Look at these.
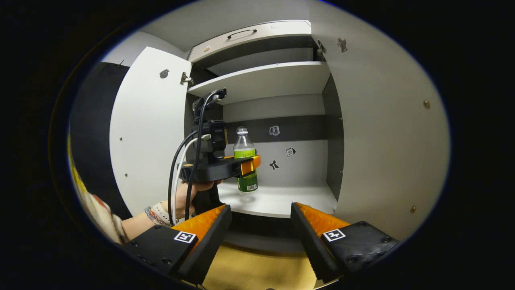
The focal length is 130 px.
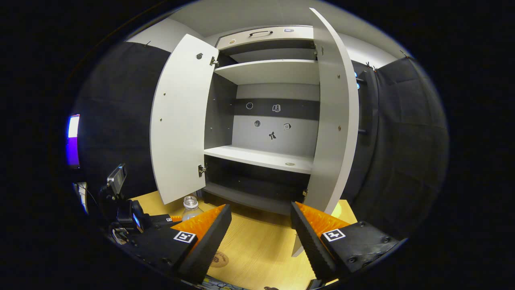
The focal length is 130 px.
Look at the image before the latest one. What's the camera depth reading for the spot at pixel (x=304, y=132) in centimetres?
The camera is 49.1 cm from the spot at pixel (x=304, y=132).
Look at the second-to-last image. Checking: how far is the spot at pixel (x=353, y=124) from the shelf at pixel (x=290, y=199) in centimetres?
Around 31.5 cm, point to point.
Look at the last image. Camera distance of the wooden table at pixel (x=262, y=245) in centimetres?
Estimated at 36.2 cm.
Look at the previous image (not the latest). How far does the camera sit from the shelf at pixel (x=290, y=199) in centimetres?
Looks like 37.9 cm.
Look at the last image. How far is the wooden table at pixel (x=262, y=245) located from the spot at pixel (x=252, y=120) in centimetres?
Somewhere around 69.5 cm.
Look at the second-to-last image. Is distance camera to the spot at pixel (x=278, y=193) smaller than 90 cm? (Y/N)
Y
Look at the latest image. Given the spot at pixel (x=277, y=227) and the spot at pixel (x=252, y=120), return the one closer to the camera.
The spot at pixel (x=277, y=227) is closest.
